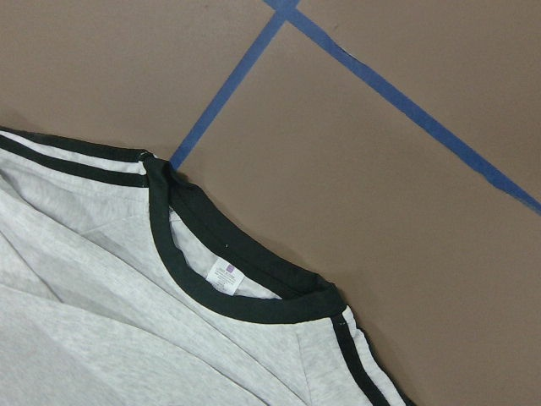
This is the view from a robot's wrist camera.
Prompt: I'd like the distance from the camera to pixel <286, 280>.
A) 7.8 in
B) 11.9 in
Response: B

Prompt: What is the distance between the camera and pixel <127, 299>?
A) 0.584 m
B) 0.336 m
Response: B

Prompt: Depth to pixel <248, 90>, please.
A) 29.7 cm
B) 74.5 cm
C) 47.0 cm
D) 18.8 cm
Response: A

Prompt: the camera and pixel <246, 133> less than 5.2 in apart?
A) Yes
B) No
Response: B

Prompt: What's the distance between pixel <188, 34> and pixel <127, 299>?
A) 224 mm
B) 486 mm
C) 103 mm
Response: A

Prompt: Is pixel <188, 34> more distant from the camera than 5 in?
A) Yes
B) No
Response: A

